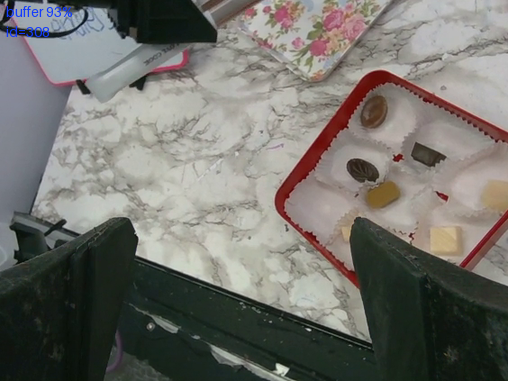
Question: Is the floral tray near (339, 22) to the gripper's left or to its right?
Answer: Right.

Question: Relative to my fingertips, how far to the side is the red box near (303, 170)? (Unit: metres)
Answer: 0.060 m right.

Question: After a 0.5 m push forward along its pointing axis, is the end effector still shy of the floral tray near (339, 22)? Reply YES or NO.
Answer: NO.

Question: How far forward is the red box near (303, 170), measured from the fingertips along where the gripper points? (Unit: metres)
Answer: 0.201 m.

